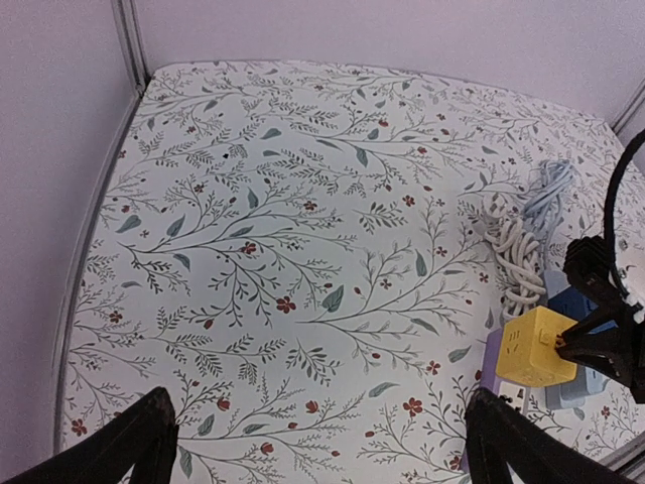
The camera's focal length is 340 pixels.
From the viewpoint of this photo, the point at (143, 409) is 77 mm away.
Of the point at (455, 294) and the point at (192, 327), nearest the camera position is the point at (192, 327).
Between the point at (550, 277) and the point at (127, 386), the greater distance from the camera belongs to the point at (550, 277).
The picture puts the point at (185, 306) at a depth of 325 mm.
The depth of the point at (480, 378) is 317 mm.
